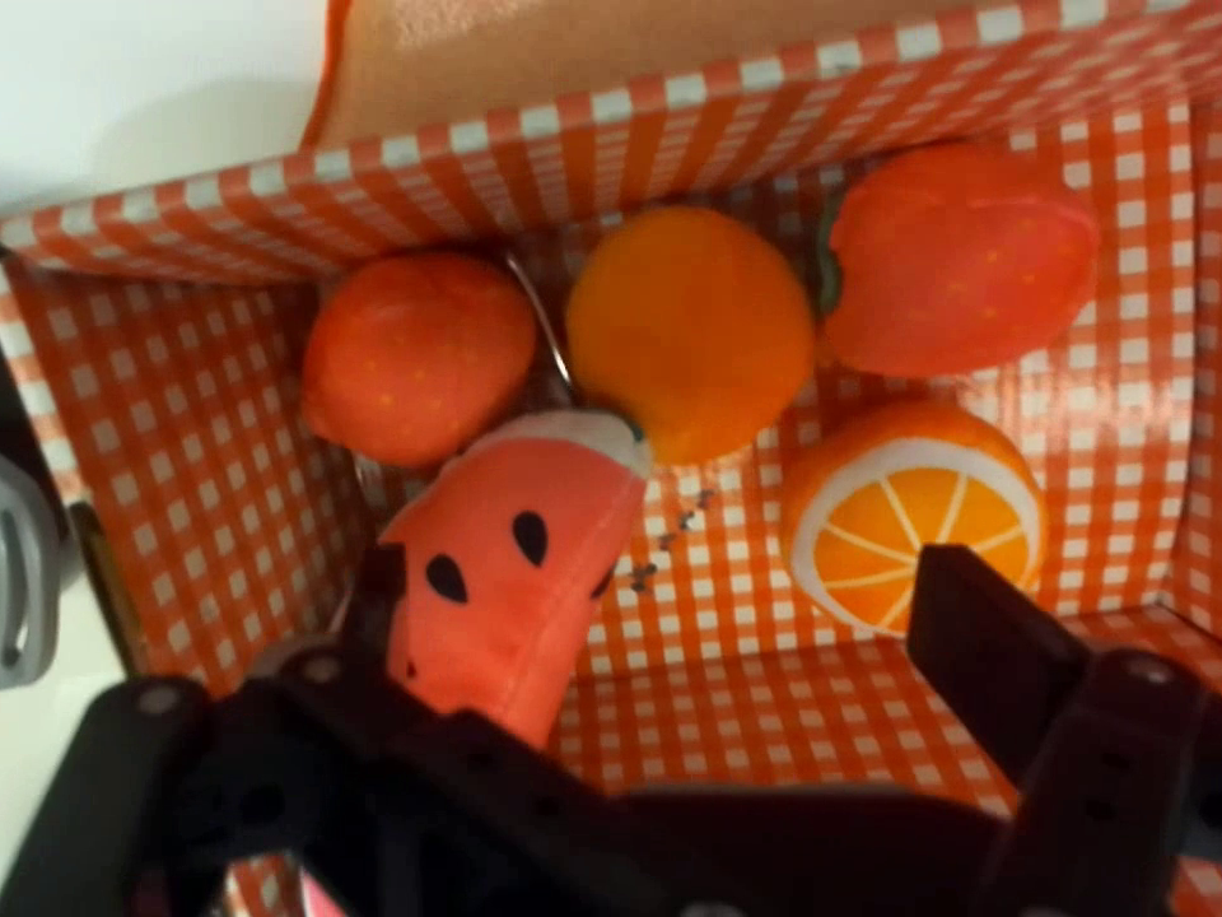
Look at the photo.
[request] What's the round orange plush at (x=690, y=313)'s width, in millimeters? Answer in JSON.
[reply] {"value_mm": 54}
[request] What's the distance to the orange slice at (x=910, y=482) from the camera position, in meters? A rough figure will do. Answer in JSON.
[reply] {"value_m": 0.20}
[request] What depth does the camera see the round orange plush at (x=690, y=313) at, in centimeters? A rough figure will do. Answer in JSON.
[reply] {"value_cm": 20}
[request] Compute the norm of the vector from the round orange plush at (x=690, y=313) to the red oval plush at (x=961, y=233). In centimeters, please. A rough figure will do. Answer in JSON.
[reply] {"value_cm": 5}
